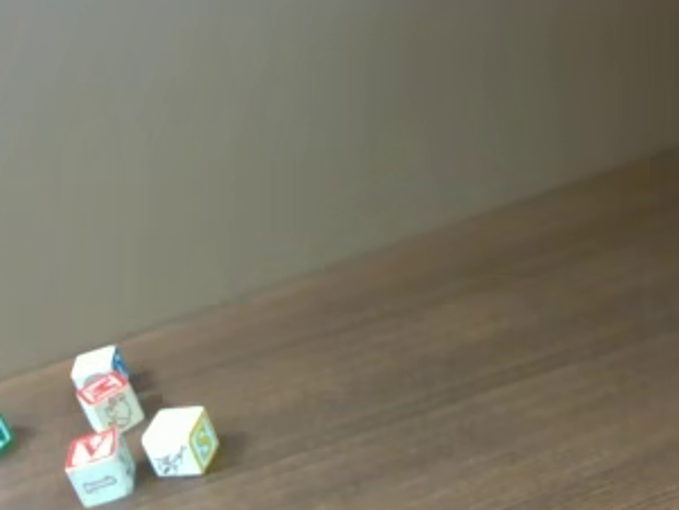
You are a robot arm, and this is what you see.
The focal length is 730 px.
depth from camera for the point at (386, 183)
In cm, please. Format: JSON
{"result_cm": 64.5}

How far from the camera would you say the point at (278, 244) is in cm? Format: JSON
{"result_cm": 63.9}

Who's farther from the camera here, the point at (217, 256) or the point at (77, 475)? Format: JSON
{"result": "point at (217, 256)"}

